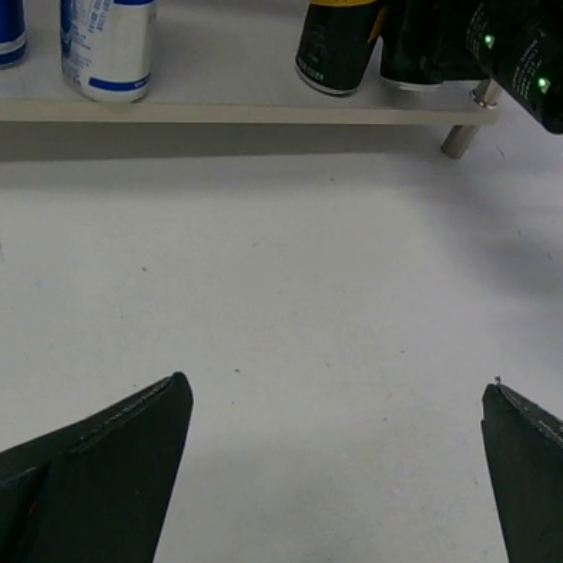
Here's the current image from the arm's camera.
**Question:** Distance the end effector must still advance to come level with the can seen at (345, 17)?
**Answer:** 341 millimeters along the approach axis.

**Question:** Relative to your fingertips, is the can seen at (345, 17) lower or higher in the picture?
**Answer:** In the picture, the can seen at (345, 17) appears higher than the fingertips.

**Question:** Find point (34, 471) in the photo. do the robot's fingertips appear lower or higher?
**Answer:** The robot's fingertips are higher in the photo.

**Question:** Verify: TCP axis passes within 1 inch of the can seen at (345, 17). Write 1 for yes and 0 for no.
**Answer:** 0

